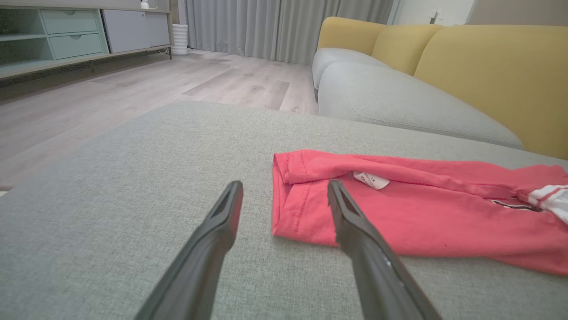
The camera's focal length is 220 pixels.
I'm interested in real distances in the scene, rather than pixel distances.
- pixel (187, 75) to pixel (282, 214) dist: 2244 mm
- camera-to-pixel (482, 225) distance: 199 mm
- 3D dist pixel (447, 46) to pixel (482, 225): 1392 mm
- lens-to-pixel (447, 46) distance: 1152 mm
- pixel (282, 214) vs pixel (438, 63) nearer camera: pixel (282, 214)
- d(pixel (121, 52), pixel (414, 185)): 2438 mm
